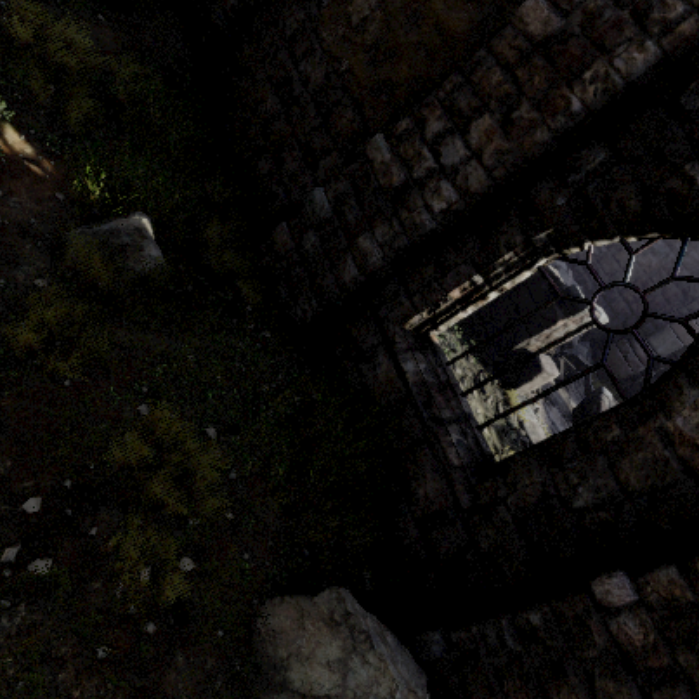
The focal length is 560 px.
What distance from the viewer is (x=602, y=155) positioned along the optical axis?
193 inches

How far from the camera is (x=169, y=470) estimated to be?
4.39 meters

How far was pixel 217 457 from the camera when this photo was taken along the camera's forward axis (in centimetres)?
469

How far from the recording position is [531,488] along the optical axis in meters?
5.06

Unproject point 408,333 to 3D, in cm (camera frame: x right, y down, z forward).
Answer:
(62, -21, 607)

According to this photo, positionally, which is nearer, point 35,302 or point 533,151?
point 35,302

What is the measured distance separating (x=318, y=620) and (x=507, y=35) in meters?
5.44

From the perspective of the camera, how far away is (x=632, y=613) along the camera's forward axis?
425 cm

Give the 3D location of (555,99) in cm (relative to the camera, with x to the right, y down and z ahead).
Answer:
(185, -227, 486)

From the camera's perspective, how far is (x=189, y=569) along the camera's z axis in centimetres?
414

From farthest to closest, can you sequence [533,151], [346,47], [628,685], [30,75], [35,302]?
[346,47], [30,75], [533,151], [35,302], [628,685]

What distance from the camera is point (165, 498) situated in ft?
13.7

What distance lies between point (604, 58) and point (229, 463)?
15.3 ft

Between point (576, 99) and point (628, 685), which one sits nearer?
point (628, 685)

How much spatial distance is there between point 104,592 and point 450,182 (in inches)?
177

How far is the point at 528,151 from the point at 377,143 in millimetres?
1729

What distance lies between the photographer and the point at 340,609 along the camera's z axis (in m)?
4.43

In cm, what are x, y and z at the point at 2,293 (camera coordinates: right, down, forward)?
(-300, -50, 461)

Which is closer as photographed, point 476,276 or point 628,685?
point 628,685

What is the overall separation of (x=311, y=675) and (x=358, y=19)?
23.3 feet

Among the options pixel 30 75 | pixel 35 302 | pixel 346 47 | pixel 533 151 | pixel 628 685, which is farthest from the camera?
pixel 346 47

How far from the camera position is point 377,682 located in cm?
419

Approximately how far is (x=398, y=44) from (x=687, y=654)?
20.9ft
